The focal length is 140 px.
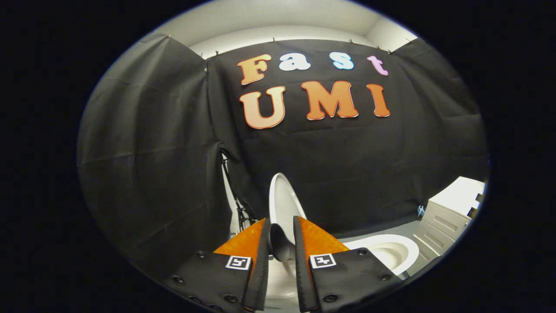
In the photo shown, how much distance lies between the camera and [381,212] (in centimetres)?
100.0

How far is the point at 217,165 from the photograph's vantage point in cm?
101.8

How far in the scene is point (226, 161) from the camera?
1120 mm

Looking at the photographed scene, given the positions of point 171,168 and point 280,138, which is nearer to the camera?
point 171,168

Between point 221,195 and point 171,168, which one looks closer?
point 171,168

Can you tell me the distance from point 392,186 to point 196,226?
1512 mm

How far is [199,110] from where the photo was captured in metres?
0.862

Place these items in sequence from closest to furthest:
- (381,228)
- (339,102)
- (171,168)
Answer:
(171,168)
(339,102)
(381,228)

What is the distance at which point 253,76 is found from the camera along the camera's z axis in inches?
36.80

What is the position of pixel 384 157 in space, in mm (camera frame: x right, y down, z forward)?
(799, -42, 908)

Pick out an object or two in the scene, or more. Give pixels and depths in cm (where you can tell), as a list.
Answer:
- dark tripod stand (240, 209): 123.4 cm
- open white toilet bowl (406, 252)
- white drawer cabinet (449, 208)
- white toilet lid (283, 198)

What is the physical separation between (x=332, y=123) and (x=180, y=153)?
3.347 feet

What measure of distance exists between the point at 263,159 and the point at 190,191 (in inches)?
23.66

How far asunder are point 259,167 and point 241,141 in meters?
0.278

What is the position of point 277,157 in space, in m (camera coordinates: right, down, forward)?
(-0.035, -0.043, 1.054)

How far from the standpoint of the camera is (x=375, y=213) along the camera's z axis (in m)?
1.013

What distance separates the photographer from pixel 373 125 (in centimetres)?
88.4

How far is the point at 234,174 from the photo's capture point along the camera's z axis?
115.6 centimetres
